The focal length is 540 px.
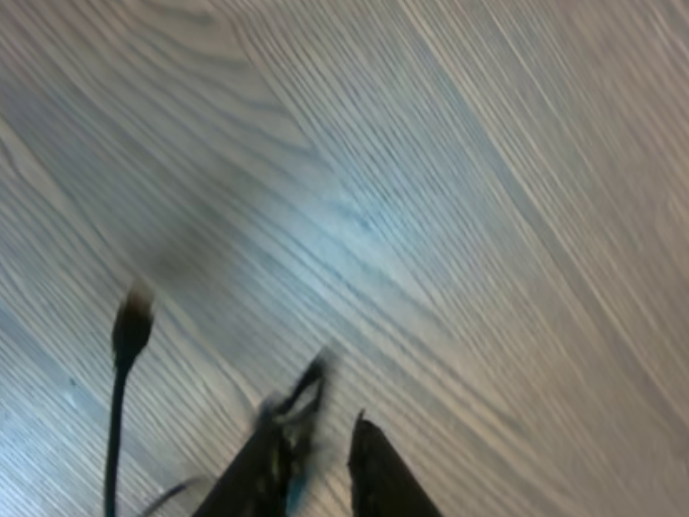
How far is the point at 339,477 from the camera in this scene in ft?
1.168

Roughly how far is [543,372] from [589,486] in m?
0.102

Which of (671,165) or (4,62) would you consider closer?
(4,62)

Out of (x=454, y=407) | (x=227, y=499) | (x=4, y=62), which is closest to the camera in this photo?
(x=227, y=499)

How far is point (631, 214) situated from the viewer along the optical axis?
36.8cm

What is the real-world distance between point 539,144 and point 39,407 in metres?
0.342

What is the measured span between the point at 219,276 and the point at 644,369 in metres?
0.306

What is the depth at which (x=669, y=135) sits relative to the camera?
36.4 centimetres

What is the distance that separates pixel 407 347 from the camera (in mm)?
350

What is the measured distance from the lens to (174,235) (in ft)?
1.007

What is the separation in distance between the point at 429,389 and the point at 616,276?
15.0cm

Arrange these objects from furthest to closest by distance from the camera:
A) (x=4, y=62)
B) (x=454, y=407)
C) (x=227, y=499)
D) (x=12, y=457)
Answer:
1. (x=454, y=407)
2. (x=12, y=457)
3. (x=4, y=62)
4. (x=227, y=499)

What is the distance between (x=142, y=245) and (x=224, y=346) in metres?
0.076

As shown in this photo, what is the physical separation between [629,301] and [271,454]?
365 mm

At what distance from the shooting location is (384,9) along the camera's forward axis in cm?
31.0

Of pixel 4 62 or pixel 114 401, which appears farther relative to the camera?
pixel 114 401

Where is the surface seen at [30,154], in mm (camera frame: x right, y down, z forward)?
(-168, -56, 284)

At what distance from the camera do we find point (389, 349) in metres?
0.347

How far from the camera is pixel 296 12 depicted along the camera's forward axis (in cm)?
30.0

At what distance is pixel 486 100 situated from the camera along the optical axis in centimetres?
33.3

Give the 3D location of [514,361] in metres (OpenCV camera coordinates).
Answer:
(0.114, 0.069, 0.368)

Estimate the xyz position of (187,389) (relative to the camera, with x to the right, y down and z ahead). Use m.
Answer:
(-0.095, 0.079, 0.324)

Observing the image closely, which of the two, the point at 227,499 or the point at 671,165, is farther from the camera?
the point at 671,165
